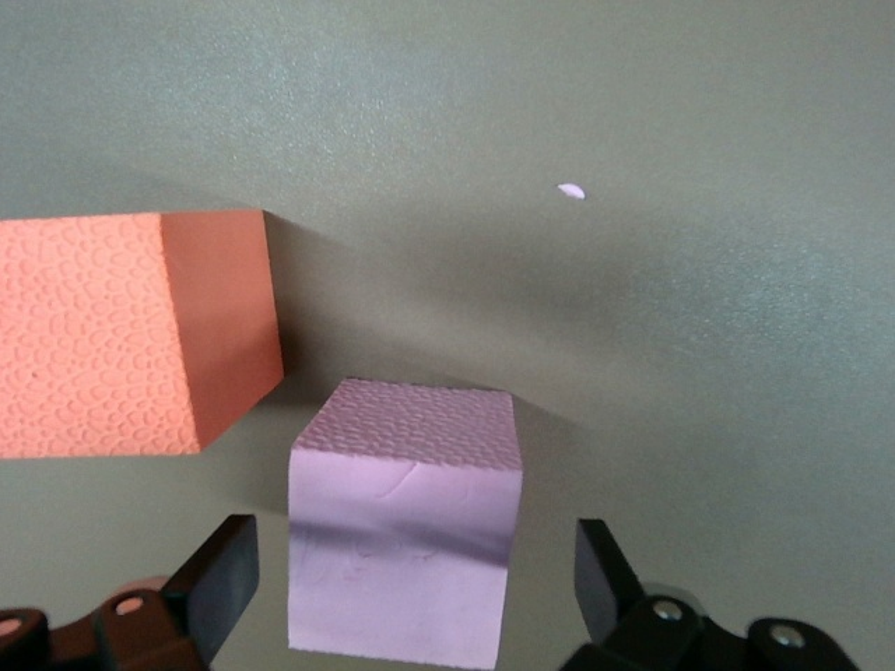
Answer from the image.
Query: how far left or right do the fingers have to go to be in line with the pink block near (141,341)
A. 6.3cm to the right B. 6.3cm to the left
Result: B.
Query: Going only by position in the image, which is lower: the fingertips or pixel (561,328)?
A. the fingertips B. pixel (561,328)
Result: A.
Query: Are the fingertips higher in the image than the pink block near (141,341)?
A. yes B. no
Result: B.
